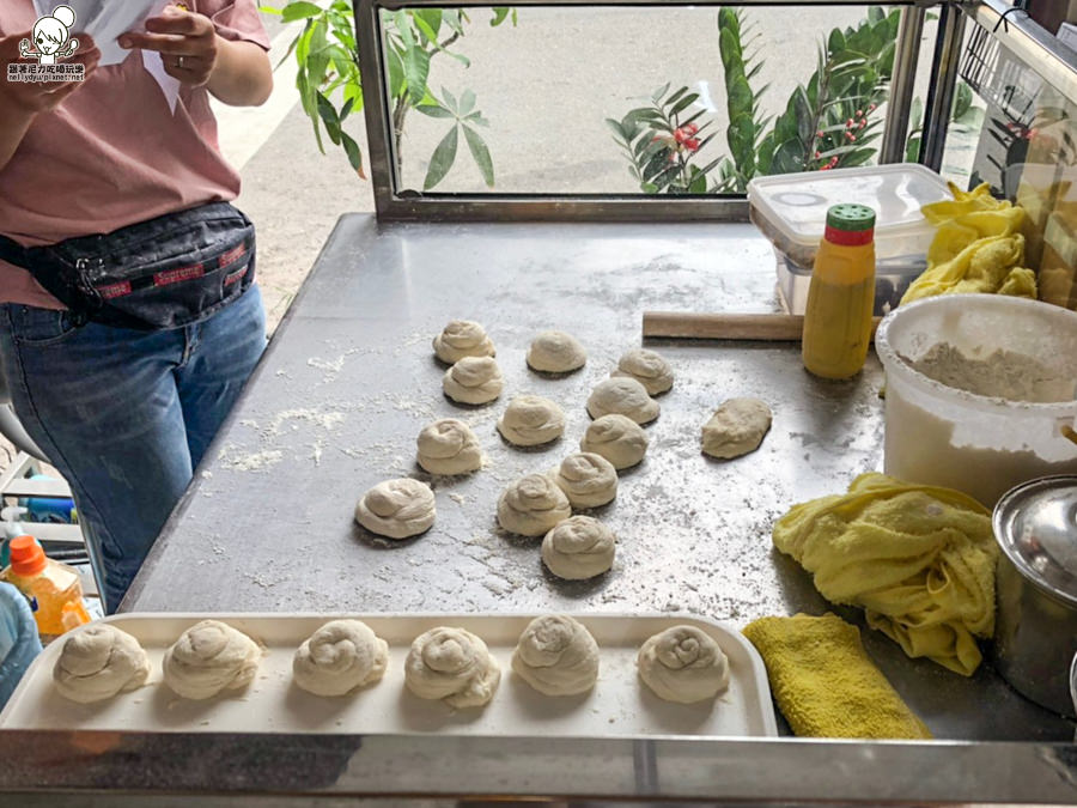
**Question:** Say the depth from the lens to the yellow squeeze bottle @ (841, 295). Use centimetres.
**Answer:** It's roughly 150.7 cm from the lens.

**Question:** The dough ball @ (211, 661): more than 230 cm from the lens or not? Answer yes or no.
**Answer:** no

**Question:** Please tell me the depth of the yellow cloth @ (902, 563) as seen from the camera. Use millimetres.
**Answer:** Its depth is about 1201 mm.

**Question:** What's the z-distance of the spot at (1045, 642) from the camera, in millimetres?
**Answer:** Estimated at 1108 mm.

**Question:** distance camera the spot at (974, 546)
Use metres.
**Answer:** About 1.186 m.

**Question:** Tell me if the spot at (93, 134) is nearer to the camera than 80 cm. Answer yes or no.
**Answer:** no

